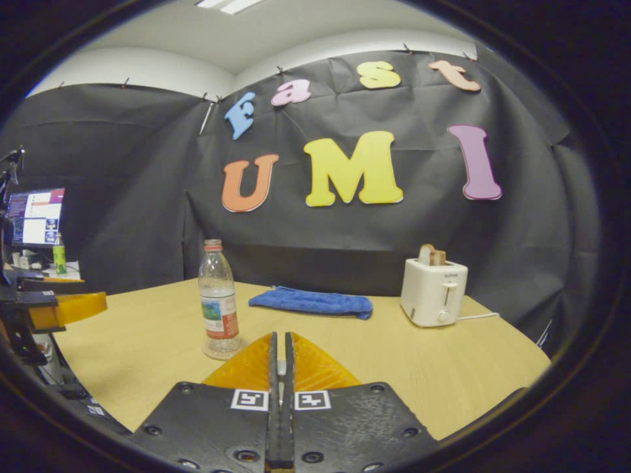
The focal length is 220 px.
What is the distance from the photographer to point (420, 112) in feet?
2.001

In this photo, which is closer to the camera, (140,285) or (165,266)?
(140,285)

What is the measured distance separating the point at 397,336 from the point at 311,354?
37.7cm

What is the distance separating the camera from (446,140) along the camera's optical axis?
0.561m

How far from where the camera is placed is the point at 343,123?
0.758m

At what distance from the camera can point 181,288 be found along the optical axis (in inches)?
27.25

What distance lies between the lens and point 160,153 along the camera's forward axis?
0.944 meters

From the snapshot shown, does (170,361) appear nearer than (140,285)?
Yes

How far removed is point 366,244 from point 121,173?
4.358 ft

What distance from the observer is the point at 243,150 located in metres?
0.976

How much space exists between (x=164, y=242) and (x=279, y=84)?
1287mm

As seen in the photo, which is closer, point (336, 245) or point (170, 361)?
point (170, 361)

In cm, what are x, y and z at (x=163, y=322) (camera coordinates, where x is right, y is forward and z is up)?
(-36.0, 36.5, -24.0)

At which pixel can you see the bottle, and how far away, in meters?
[219,301], 0.302 meters

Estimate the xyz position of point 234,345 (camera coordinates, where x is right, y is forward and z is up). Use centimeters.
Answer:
(-13.9, 31.1, -22.6)

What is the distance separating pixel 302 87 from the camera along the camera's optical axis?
87.0cm

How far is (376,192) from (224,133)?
3.347ft

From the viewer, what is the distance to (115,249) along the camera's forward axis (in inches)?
28.03
